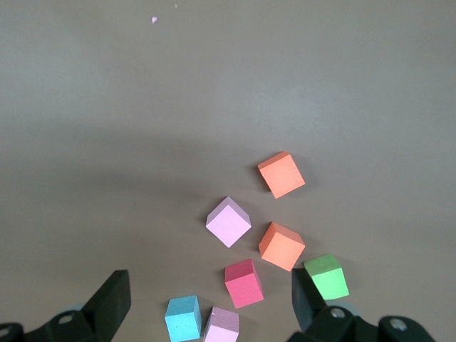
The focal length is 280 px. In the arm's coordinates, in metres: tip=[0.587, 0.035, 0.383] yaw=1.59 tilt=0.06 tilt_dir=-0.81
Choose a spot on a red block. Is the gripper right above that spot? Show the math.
Red block: at (243, 282)
Spot straight below the gripper: (230, 171)
Offset right in the image ≈ 0.023 m
Offset up in the image ≈ -0.206 m
Image right, in the arm's axes = (cos(yaw), sin(yaw)) = (cos(1.59), sin(1.59)) = (-0.019, 1.000)
Image up, in the arm's axes = (-sin(yaw), cos(yaw)) = (-1.000, -0.019)
Move = offset right × image right + offset up × image up = 0.023 × (-0.019, 1.000) + (-0.206) × (-1.000, -0.019) = (0.206, 0.027) m
Target = tip + move = (0.587, 0.035) + (0.206, 0.027) = (0.793, 0.062) m
Distance to move = √(0.206² + 0.027²) = 0.208 m
Lined up (within 0.02 m)? 0.208 ≥ 0.02, so no
